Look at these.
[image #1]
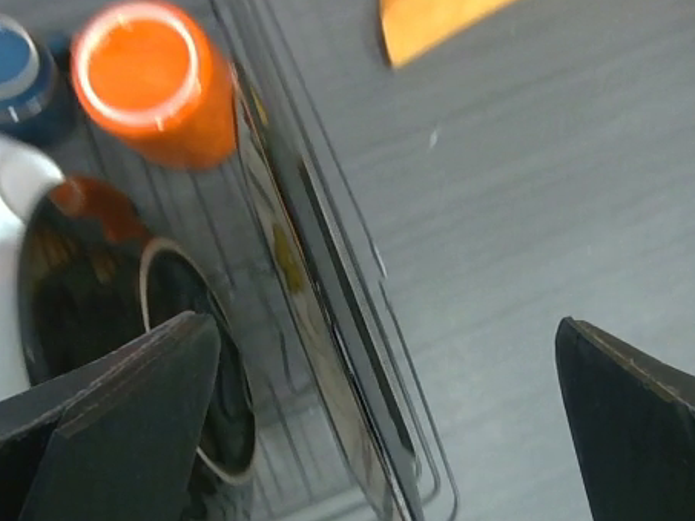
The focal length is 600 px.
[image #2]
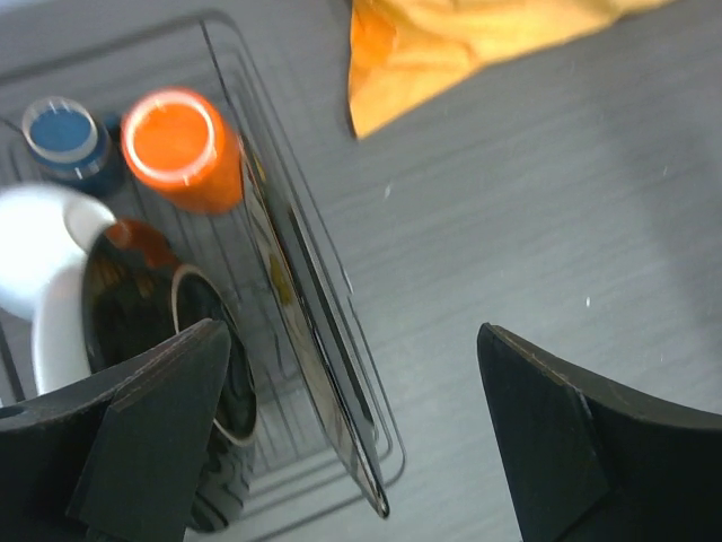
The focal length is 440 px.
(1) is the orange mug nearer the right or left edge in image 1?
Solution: left
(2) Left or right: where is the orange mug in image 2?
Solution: left
